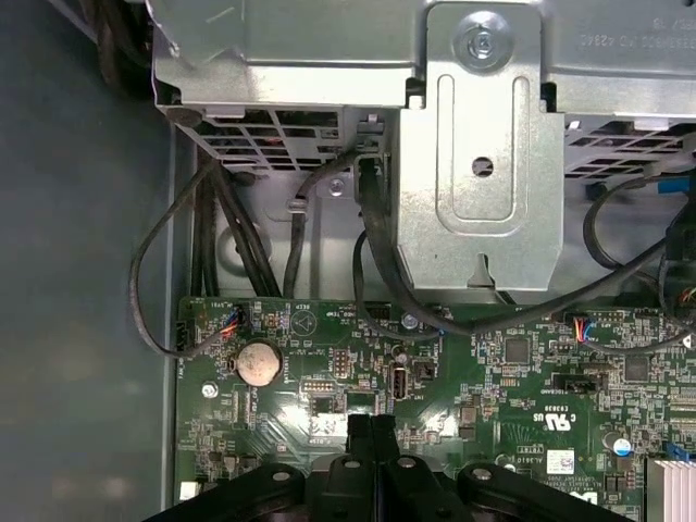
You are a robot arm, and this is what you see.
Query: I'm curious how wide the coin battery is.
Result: Something like 2.1 cm.
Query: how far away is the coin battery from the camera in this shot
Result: Close to 19.9 cm.
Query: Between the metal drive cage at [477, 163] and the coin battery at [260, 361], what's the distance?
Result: It's about 13.0 cm.
